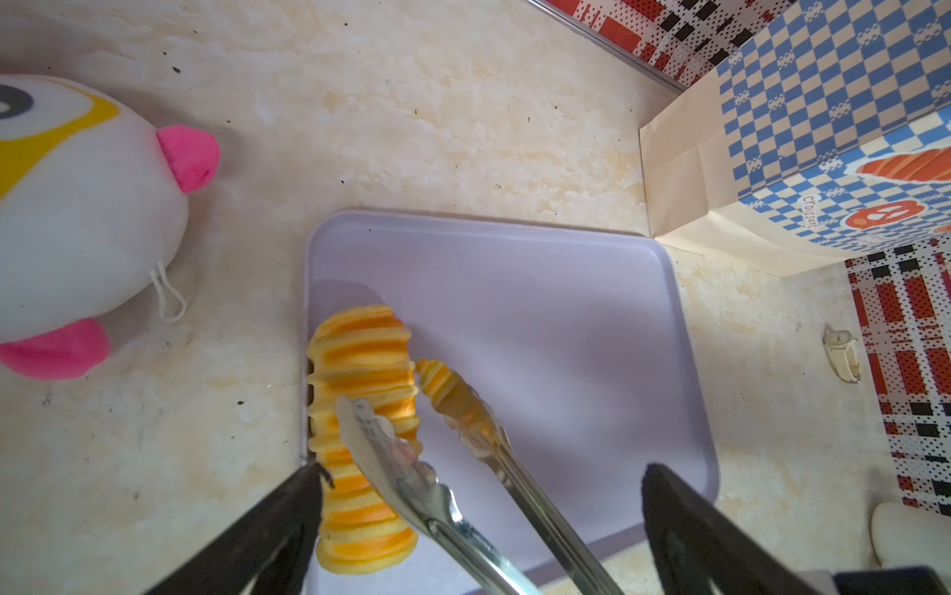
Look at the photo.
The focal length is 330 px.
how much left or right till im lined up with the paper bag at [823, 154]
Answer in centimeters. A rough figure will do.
Right 27 cm
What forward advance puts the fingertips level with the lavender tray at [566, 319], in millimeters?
216 mm
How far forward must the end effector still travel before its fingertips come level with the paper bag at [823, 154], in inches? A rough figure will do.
9 in
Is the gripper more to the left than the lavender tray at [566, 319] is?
Yep
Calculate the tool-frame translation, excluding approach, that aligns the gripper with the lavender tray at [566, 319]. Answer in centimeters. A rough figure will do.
Right 8 cm, down 8 cm
